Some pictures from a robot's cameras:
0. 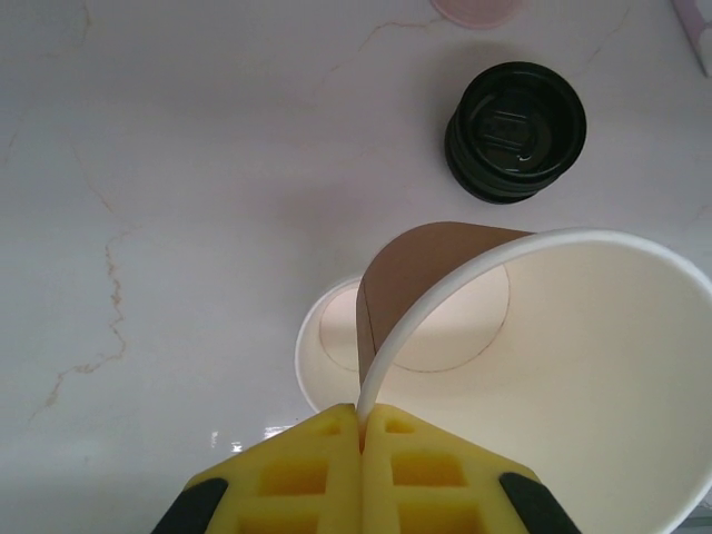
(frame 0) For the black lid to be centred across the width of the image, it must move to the left.
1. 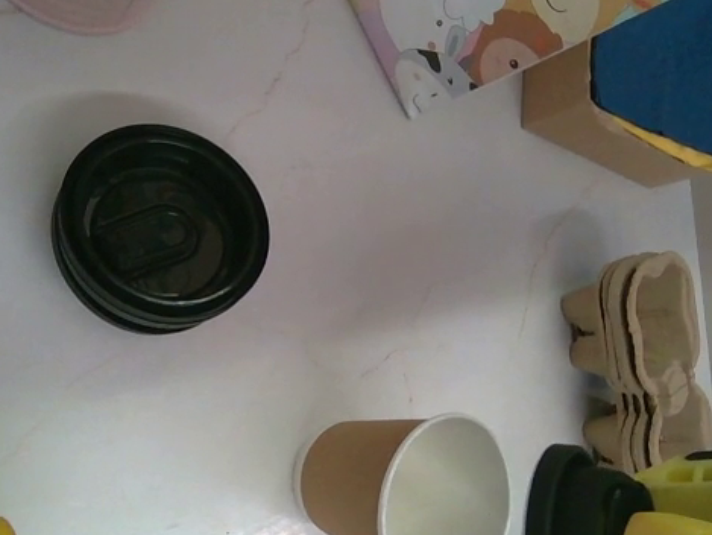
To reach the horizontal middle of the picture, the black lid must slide right.
